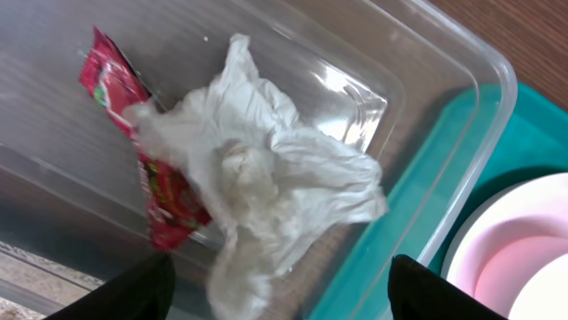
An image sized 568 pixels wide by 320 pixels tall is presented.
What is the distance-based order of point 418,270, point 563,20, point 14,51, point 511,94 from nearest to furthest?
point 418,270, point 511,94, point 14,51, point 563,20

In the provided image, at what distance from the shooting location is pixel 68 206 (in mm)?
219

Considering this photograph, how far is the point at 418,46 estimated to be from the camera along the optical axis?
8.76 inches

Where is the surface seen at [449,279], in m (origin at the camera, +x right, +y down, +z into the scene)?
(0.127, 0.092, 0.229)

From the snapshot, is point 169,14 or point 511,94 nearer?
point 511,94

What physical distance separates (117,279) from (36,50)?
0.212m

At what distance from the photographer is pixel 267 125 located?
0.165 metres

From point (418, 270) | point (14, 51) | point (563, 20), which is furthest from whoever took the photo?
point (563, 20)

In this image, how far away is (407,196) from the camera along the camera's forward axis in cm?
23.8

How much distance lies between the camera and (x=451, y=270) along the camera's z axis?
22.9cm

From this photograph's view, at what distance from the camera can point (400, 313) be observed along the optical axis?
0.088 meters

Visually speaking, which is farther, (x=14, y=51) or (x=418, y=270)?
(x=14, y=51)

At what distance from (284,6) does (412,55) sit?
10.0 centimetres

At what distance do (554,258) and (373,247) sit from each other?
0.120m

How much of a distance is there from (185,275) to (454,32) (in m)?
0.276

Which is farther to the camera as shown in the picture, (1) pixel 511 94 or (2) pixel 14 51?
(2) pixel 14 51

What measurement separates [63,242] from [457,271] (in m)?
0.300

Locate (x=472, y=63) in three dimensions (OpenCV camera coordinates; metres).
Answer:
(0.145, -0.074, 0.229)

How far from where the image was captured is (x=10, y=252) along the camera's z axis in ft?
0.712

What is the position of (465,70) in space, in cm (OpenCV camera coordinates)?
(13.8, -6.9, 22.8)

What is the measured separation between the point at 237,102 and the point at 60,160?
14.8 cm

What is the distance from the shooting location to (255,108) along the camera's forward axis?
164 millimetres

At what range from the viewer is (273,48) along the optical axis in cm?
21.5
